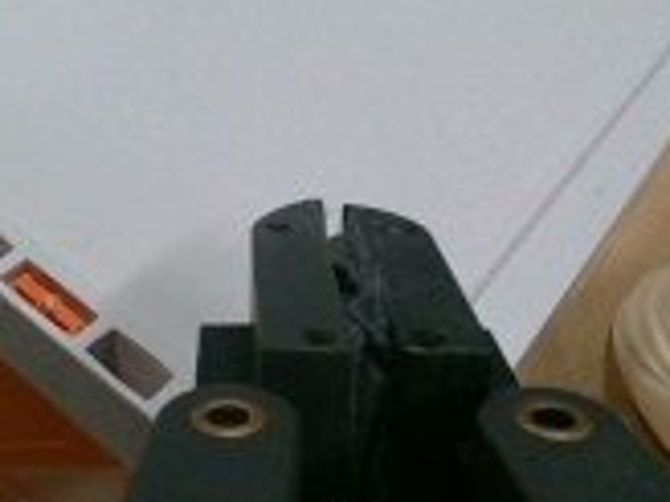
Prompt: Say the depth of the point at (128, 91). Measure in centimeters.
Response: 13.5 cm.

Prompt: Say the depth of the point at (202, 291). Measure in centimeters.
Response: 11.3 cm.

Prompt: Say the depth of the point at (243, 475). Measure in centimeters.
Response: 6.5 cm.

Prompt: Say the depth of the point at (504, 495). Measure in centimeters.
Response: 6.8 cm.

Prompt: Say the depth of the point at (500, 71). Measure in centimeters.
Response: 16.4 cm.

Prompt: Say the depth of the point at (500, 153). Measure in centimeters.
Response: 14.8 cm.

